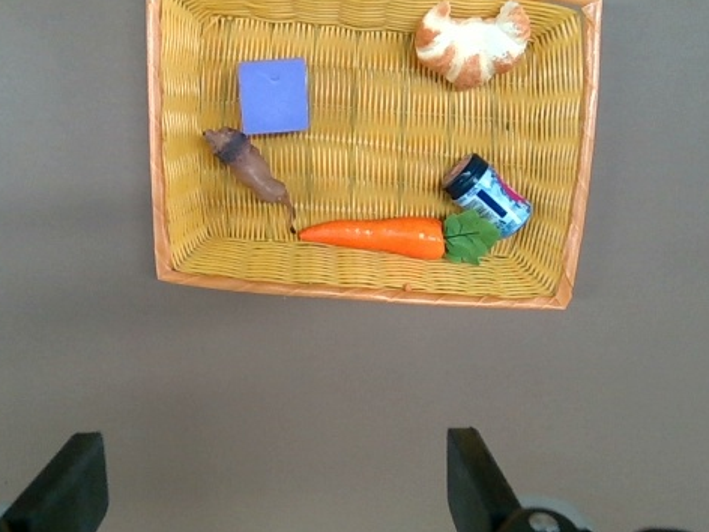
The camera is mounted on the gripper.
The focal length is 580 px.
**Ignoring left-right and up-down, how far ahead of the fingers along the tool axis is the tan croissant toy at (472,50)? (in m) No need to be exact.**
0.37 m.

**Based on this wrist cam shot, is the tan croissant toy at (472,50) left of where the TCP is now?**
No.

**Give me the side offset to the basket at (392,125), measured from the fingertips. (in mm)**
90 mm right.

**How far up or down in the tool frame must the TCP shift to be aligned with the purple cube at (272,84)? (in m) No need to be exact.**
0.14 m up.

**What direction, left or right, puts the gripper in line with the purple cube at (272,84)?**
Left.

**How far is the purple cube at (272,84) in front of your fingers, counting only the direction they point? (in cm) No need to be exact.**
36 cm.

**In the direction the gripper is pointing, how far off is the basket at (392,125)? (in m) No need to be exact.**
0.43 m.

